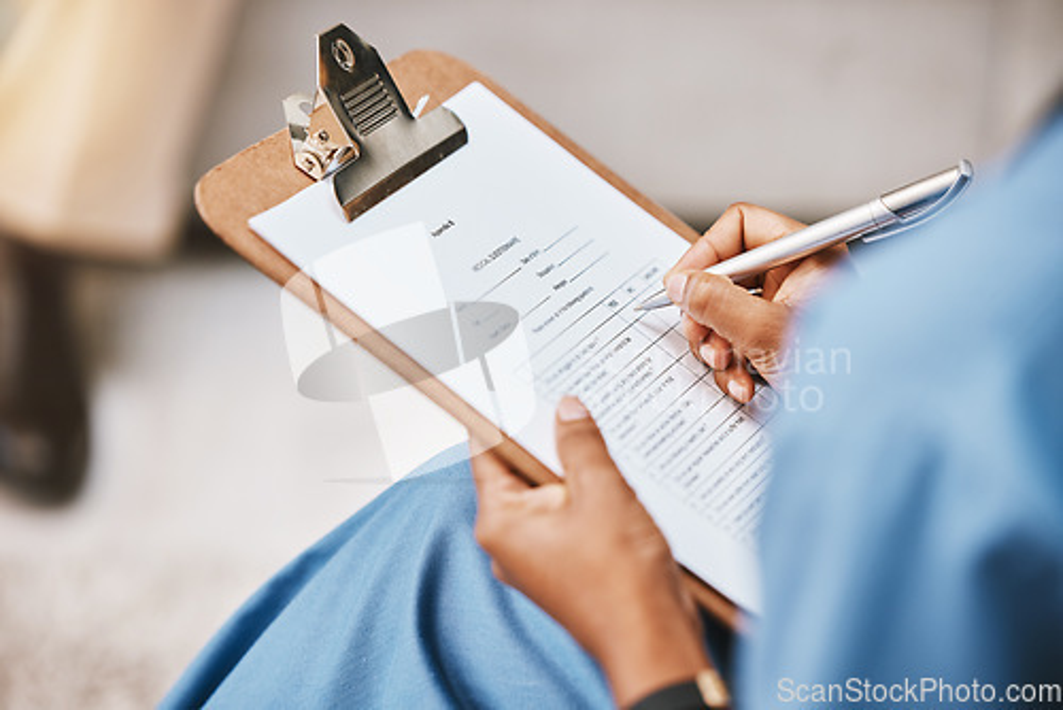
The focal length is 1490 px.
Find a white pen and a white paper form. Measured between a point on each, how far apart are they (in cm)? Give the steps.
White pen: at (845, 228), depth ≈ 57.1 cm
White paper form: at (553, 322), depth ≈ 58.0 cm
Gap across the image ≈ 11.7 cm
Depth gap = 58.0 − 57.1 = 0.9 cm
Distance = √(gap across the image² + depth gap²) = √(11.7² + 0.9²) = 11.7 cm
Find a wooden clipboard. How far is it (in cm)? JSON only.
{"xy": [285, 179], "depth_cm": 58.7}
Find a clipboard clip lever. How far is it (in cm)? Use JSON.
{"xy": [364, 126], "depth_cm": 58.8}
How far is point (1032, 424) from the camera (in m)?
0.39
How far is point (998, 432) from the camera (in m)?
0.39
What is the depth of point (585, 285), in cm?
59.3
